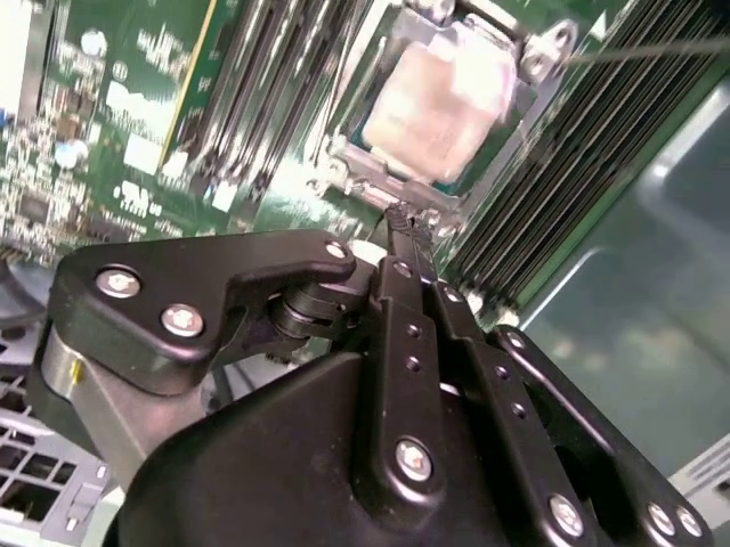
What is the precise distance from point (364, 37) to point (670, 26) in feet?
0.358

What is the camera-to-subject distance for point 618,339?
167mm

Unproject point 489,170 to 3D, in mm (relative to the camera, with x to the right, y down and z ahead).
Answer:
(52, -41, 185)

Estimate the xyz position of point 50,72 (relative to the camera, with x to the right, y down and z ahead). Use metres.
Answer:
(-0.117, -0.074, 0.167)

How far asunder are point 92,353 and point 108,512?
14.1 cm

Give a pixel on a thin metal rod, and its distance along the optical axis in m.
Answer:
(650, 48), 0.163 m

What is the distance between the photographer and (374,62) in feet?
0.539

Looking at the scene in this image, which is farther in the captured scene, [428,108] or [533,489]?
[428,108]

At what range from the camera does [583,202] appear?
0.634ft

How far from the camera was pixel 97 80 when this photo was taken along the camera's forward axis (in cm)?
16.9

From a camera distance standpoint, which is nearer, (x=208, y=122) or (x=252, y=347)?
(x=252, y=347)

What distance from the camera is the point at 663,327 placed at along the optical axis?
6.00 inches

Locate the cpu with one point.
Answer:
(439, 103)

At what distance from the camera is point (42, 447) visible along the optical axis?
0.684ft

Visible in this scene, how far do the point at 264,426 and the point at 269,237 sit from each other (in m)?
0.052

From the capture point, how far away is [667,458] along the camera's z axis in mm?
133

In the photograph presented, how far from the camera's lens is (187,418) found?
0.225 ft

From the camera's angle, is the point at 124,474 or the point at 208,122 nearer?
the point at 124,474

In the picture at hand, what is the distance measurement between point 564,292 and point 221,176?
156 mm
